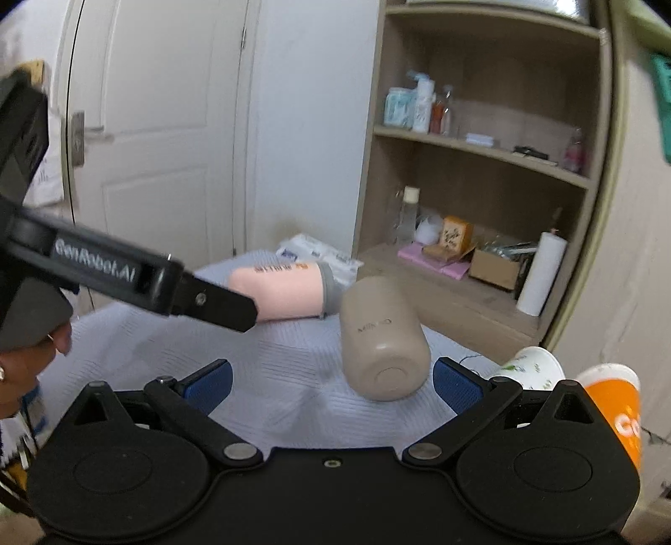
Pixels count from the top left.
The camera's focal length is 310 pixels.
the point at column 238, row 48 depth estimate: 102.3cm
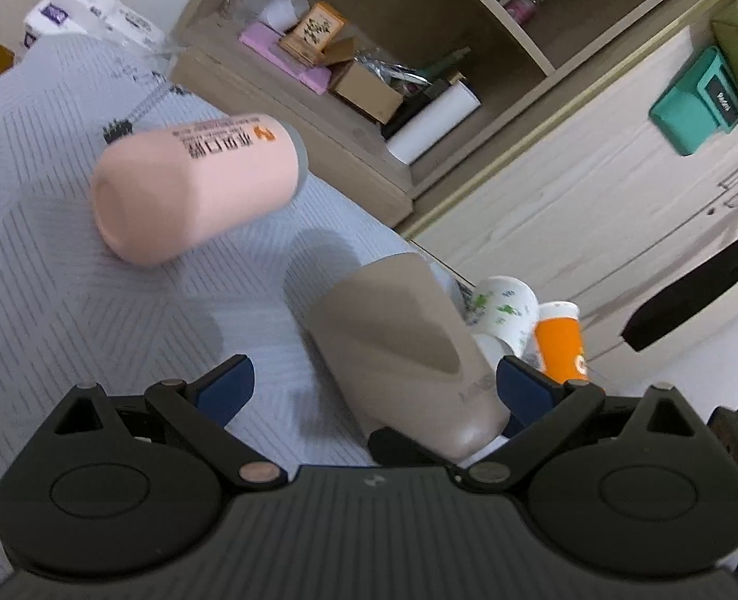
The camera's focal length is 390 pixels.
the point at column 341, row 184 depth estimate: 59.9cm
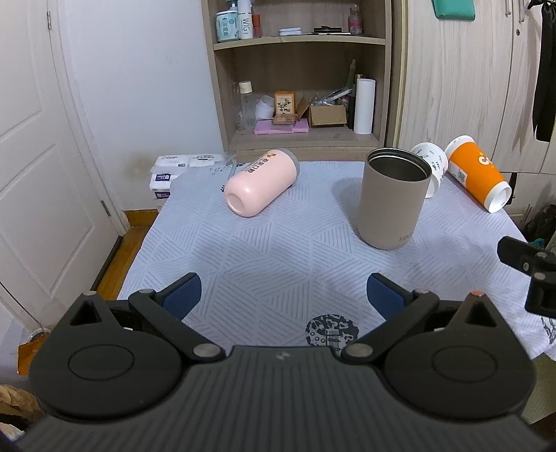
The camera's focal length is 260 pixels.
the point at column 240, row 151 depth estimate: 74.5cm
